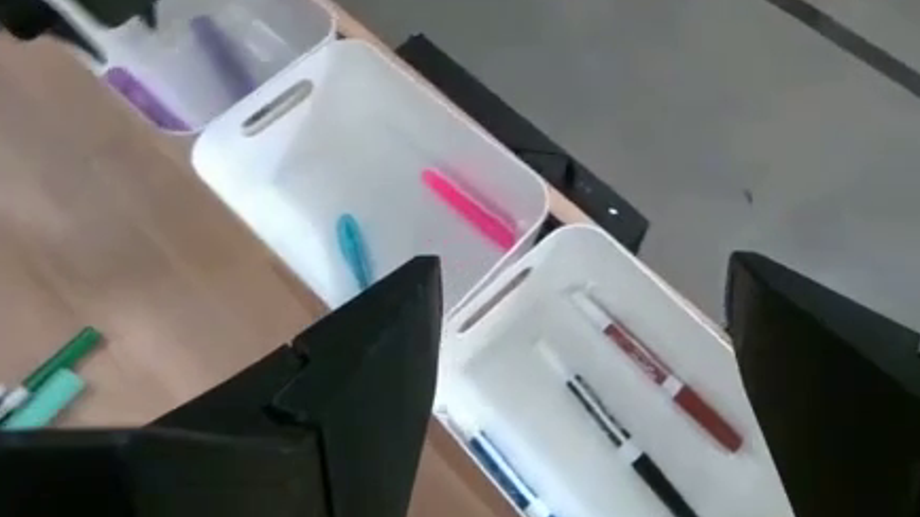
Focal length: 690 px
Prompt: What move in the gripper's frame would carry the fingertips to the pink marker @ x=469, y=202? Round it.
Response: Move the gripper 5 cm left, 14 cm down and 35 cm forward.

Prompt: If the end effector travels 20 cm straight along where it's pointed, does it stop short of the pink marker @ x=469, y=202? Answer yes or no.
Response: yes

